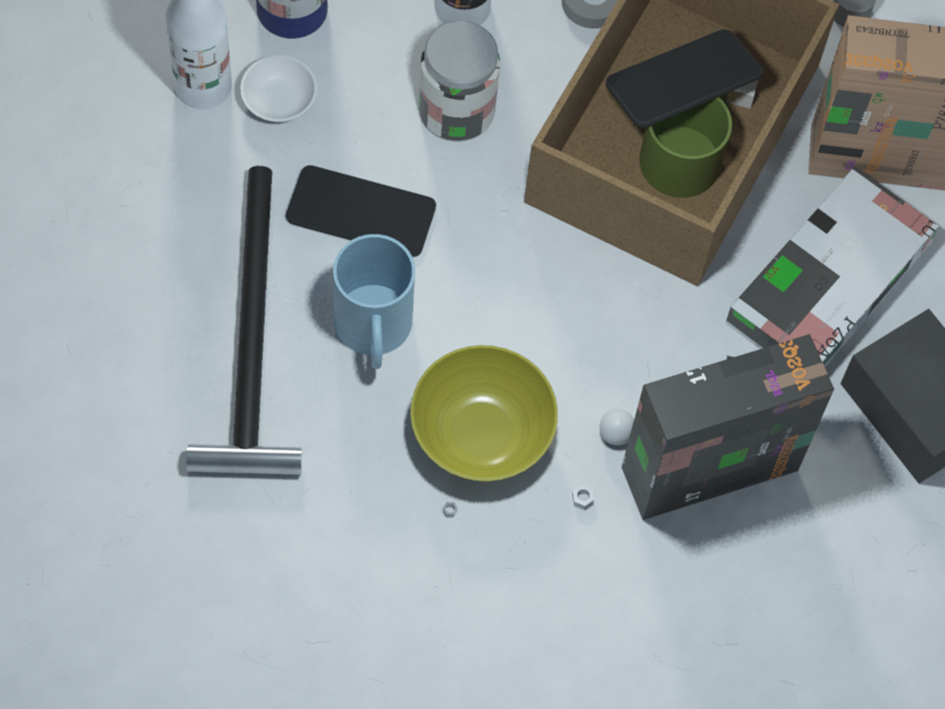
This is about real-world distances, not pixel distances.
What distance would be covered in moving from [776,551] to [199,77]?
29.60 inches

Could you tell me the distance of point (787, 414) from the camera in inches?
88.88

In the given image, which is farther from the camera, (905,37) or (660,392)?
(905,37)

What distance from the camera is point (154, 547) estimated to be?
2356 mm

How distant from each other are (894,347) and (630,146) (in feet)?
1.185

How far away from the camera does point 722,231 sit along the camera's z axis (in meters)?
2.464

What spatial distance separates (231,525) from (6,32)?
23.89 inches

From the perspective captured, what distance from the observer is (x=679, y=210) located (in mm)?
2399

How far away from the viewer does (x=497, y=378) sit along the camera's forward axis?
7.968 ft

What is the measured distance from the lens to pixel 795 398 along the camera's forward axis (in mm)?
2231

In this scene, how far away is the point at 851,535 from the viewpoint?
2393mm

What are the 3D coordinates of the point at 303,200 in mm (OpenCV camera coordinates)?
(-173, -157, 2511)

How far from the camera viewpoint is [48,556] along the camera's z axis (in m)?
2.347

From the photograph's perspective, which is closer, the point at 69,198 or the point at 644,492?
the point at 644,492

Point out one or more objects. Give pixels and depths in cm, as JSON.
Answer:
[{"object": "box", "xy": [725, 426], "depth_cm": 222.7}, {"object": "jar", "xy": [459, 80], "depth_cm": 245.3}]

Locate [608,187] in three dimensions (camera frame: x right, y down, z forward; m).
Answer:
(0.134, -0.164, 2.418)

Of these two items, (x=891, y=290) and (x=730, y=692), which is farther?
(x=891, y=290)

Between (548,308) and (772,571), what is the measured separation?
35.0 cm
